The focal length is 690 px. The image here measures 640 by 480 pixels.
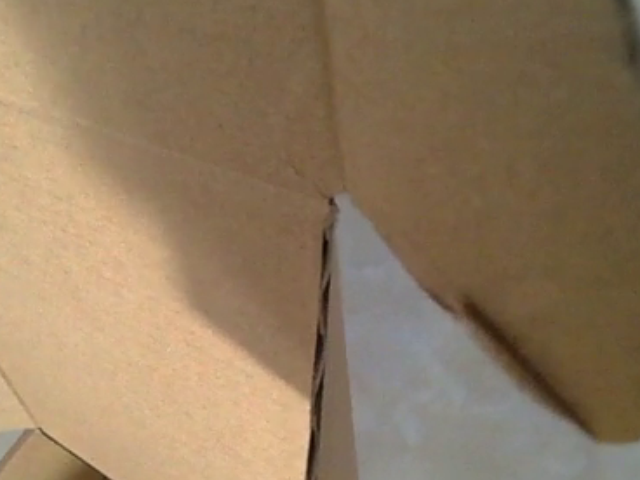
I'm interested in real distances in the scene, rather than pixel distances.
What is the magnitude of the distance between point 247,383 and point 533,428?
0.571 feet

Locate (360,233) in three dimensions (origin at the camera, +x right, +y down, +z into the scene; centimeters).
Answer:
(2.0, -0.2, 34.8)

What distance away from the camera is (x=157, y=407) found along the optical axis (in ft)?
0.599

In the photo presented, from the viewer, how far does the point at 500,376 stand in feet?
0.955

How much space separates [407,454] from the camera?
0.906ft

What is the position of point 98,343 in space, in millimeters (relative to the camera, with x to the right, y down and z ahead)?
(-58, 27, 178)

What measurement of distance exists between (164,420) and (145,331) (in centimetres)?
3.9

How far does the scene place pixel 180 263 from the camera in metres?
0.130

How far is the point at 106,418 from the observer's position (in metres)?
0.209

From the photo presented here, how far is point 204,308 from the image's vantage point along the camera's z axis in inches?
5.33

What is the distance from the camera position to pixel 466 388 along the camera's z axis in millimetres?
290

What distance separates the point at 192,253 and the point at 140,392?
0.240 feet

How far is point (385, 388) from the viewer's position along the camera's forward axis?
0.295m

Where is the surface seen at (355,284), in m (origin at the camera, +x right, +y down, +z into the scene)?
(0.017, 0.022, 0.330)

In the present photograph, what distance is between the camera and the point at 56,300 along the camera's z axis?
17.4 centimetres

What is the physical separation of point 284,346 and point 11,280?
9.2 cm

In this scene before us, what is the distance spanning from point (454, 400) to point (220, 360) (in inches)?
6.64
